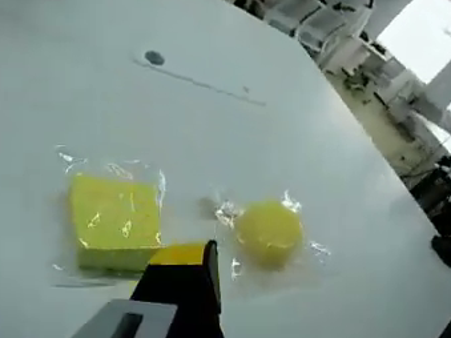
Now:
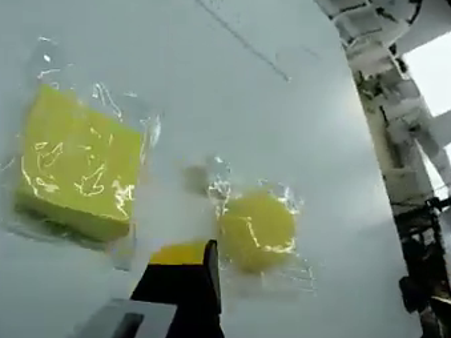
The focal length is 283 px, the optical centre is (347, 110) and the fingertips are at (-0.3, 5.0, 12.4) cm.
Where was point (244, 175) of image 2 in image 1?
[246, 195]
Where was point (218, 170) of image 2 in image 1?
[223, 197]
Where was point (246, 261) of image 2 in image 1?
[261, 260]
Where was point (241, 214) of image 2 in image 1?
[249, 224]
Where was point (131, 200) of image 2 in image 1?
[158, 231]
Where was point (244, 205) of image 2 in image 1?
[250, 216]
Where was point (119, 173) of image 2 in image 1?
[144, 218]
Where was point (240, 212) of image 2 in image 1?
[248, 222]
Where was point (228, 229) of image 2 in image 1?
[242, 238]
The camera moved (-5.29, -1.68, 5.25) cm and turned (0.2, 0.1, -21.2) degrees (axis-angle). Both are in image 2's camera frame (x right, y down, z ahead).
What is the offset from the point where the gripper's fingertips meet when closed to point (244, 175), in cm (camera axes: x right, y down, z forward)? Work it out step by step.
Match in image 1: (246, 195)
Lens distortion: too large to triangulate
Depth by eye ≈ 30.5 cm
Right of the camera ≈ -11.9 cm
Down from the camera ≈ 7.5 cm
Offset = (right, down, depth) − fingertips = (-11.9, 7.5, 30.5) − (-0.3, 5.0, 12.4) = (-11.6, 2.5, 18.1) cm
Between the fingers? no
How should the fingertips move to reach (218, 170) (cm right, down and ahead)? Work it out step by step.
Match in image 1: (223, 197)
Lens distortion: too large to triangulate
Depth by eye ≈ 26.9 cm
Right of the camera ≈ -13.5 cm
Down from the camera ≈ 6.3 cm
Offset = (right, down, depth) − fingertips = (-13.5, 6.3, 26.9) − (-0.3, 5.0, 12.4) = (-13.2, 1.3, 14.5) cm
Between the fingers? no
